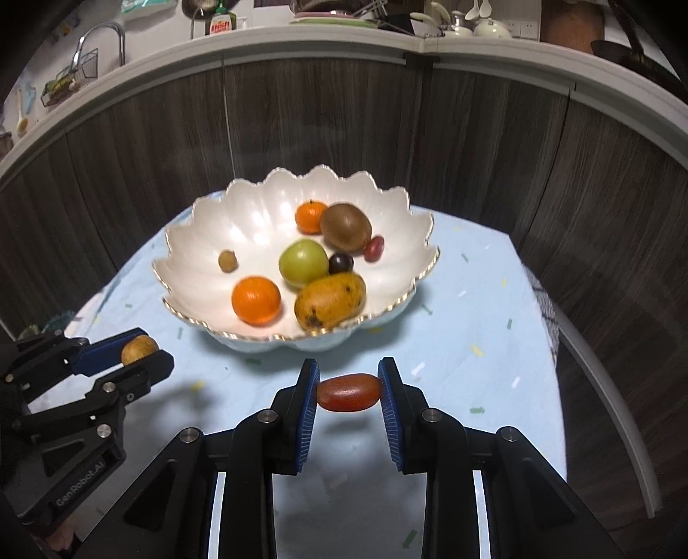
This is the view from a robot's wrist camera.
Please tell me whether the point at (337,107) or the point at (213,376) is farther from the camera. The point at (337,107)
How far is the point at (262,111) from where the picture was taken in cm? About 42.2cm
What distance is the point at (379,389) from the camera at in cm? About 11.1cm
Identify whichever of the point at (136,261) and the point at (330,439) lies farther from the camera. The point at (136,261)
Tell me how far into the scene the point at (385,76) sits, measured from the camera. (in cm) About 43.2cm
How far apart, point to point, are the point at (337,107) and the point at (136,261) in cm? About 48.8cm
